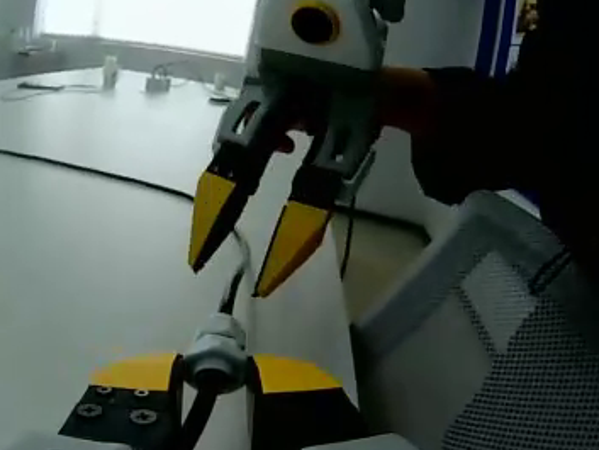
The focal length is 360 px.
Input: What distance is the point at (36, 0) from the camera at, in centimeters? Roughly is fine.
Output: About 185 centimeters from the camera.
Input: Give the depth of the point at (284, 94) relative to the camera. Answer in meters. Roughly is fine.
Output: I'd say 0.20 meters.
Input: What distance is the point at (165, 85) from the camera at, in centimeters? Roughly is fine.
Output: 132 centimeters or so.
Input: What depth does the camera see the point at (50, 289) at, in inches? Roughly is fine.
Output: I'd say 10 inches.
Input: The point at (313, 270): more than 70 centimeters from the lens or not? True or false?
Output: false
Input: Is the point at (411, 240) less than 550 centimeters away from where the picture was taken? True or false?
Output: true
